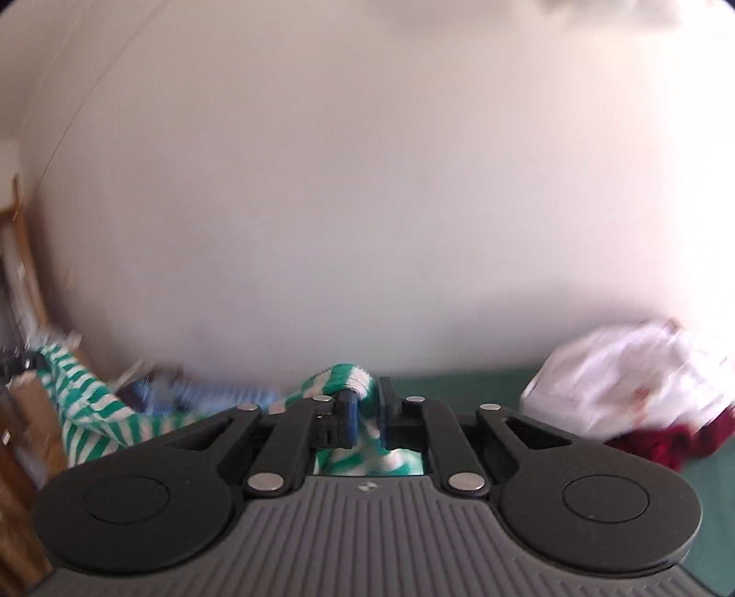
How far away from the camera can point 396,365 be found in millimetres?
708

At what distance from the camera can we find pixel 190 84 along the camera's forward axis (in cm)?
61.4

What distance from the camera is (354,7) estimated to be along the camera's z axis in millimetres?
470

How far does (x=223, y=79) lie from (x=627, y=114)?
31.96 inches

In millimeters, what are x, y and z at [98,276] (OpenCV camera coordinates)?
(-1062, -91, 1002)

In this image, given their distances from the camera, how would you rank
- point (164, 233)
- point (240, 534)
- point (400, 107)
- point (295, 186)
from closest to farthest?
1. point (240, 534)
2. point (400, 107)
3. point (295, 186)
4. point (164, 233)

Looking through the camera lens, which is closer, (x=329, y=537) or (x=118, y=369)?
(x=329, y=537)

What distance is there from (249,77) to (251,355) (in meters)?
0.669

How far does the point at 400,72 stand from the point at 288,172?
0.962 feet

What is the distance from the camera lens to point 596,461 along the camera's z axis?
0.173ft

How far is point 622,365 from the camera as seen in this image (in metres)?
0.370

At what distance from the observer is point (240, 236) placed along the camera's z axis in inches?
28.57

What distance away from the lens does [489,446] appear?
73 millimetres

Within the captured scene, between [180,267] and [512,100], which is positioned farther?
[180,267]

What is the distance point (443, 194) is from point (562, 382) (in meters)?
0.363

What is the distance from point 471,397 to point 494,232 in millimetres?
295

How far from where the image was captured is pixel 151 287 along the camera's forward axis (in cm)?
89.5

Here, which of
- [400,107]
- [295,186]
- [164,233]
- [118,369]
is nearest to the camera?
[400,107]

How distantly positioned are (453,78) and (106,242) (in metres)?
1.172

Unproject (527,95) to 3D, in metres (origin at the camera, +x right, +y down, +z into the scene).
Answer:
(0.255, -0.342, 0.457)

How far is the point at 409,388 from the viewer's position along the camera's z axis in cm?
66.2

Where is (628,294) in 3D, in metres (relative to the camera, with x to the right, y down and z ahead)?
(0.470, -0.011, 0.507)

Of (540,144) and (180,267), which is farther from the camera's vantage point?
(180,267)
